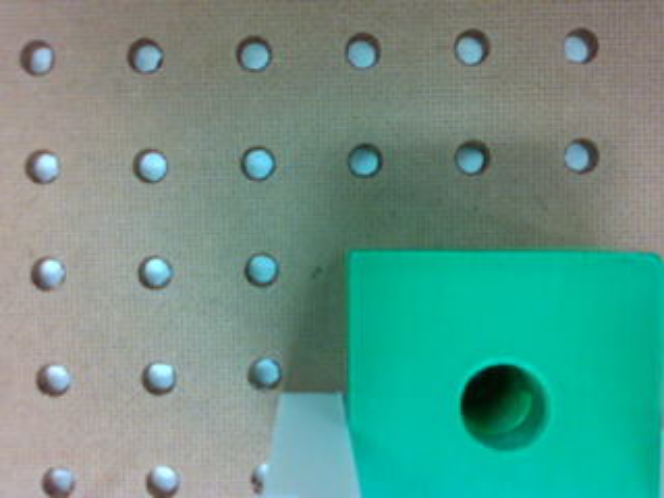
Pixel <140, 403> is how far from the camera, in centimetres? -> 15.3
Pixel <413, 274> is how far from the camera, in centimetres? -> 12.1
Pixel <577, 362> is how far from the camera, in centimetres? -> 12.1
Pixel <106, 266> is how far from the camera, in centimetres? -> 15.1
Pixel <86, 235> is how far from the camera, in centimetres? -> 15.1
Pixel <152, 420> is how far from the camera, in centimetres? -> 15.3
